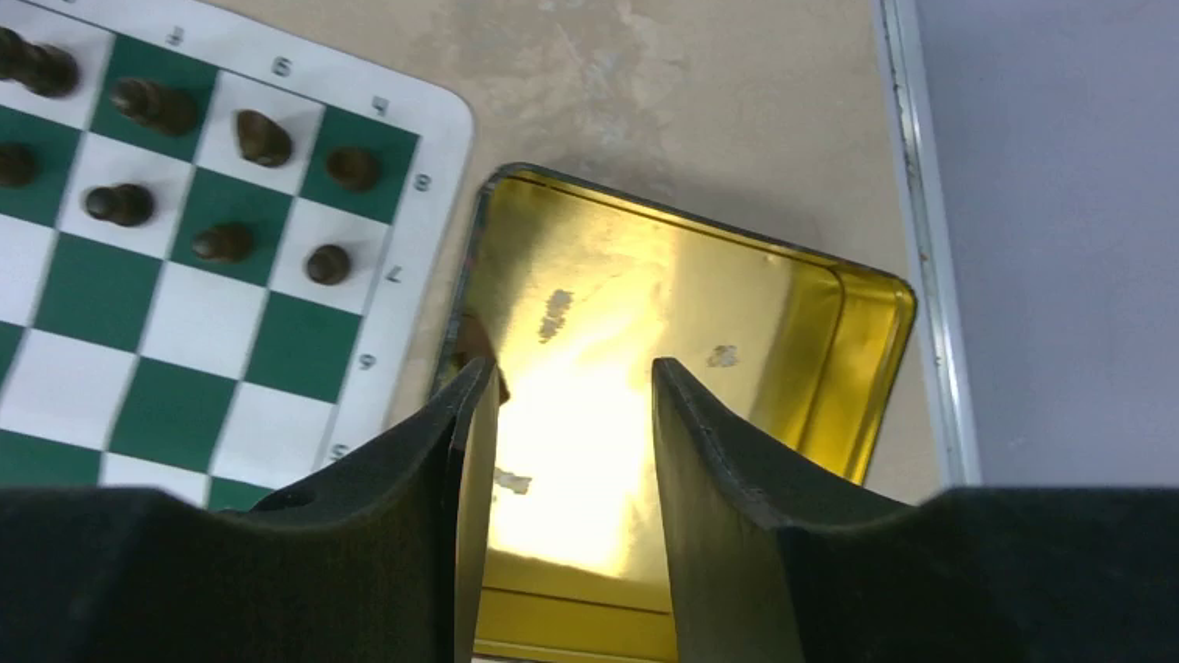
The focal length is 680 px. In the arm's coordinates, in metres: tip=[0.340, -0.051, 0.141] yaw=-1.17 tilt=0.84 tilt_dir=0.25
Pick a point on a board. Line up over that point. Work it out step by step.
Board: at (122, 363)
Going straight down, the gripper lands at: (522, 316)
Error right in the picture ≈ -0.150 m
Error up in the picture ≈ -0.015 m
Picture right, in the arm's axes = (cos(yaw), sin(yaw)) = (cos(-1.17), sin(-1.17)) = (0.390, -0.921)
Picture up, in the arm's axes = (-sin(yaw), cos(yaw)) = (0.921, 0.390)
Move = error right × picture right + error up × picture up = -0.150 × (0.390, -0.921) + (-0.015) × (0.921, 0.390) = (-0.072, 0.132) m
Target = tip + move = (0.340, -0.051) + (-0.072, 0.132) = (0.268, 0.081) m
Distance to move = √((-0.072)² + 0.132²) = 0.150 m
Lined up before the move (within 0.02 m)? 0.150 ≥ 0.02, so no
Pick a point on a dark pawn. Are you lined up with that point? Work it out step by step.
Dark pawn: at (117, 204)
Going straight down, the gripper lands at: (522, 316)
Error right in the picture ≈ -0.142 m
Error up in the picture ≈ 0.043 m
Picture right, in the arm's axes = (cos(yaw), sin(yaw)) = (cos(-1.17), sin(-1.17)) = (0.390, -0.921)
Picture up, in the arm's axes = (-sin(yaw), cos(yaw)) = (0.921, 0.390)
Move = error right × picture right + error up × picture up = -0.142 × (0.390, -0.921) + 0.043 × (0.921, 0.390) = (-0.016, 0.148) m
Target = tip + move = (0.340, -0.051) + (-0.016, 0.148) = (0.324, 0.097) m
Distance to move = √((-0.016)² + 0.148²) = 0.149 m
Lined up (within 0.02 m)? 0.149 ≥ 0.02, so no
